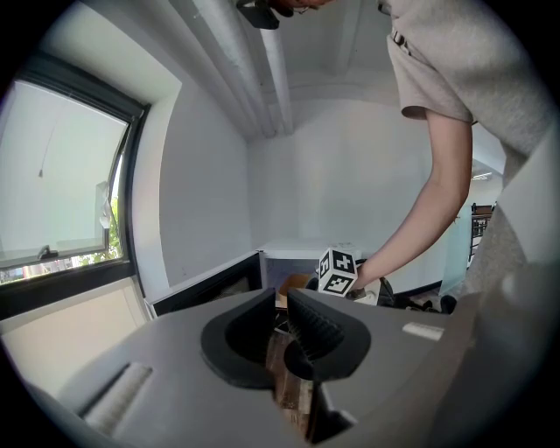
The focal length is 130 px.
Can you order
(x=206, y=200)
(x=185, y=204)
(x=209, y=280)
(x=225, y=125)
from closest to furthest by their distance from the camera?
1. (x=209, y=280)
2. (x=185, y=204)
3. (x=206, y=200)
4. (x=225, y=125)

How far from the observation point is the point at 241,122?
1086mm

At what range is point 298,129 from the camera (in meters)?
1.308

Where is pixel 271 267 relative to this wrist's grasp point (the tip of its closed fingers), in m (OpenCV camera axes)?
(-0.055, 0.176, 0.557)

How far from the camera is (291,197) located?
1.349 metres

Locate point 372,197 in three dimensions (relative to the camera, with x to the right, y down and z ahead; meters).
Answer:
(0.962, -0.274, 1.216)

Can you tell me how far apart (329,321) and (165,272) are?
0.593 m

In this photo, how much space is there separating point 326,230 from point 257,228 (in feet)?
2.389

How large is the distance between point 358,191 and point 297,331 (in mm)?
1458

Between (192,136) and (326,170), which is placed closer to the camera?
(192,136)

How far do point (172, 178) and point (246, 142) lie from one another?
3.819 ft

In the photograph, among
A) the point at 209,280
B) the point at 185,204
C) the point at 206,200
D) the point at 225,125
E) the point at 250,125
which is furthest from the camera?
the point at 250,125

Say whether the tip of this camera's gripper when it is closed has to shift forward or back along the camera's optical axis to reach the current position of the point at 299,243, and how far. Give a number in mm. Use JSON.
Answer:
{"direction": "forward", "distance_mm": 454}

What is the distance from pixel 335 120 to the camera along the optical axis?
1238mm

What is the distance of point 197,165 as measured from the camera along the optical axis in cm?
60.5

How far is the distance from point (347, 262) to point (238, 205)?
3.426 feet

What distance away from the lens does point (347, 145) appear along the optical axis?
123.5 centimetres

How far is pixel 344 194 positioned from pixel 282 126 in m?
1.003

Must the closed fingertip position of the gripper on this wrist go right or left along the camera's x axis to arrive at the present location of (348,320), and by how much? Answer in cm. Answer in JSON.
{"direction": "right", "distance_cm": 2.9}

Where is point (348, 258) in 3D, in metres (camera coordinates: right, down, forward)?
(0.152, 0.079, 0.271)

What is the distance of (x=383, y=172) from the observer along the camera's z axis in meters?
1.183

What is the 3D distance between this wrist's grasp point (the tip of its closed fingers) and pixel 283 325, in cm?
41.5

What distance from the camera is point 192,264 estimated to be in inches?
21.53

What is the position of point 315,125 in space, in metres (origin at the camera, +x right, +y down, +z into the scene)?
(0.394, -1.113, 1.277)

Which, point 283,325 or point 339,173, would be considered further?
point 339,173

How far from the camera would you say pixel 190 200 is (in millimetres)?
563

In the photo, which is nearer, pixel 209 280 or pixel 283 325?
pixel 209 280
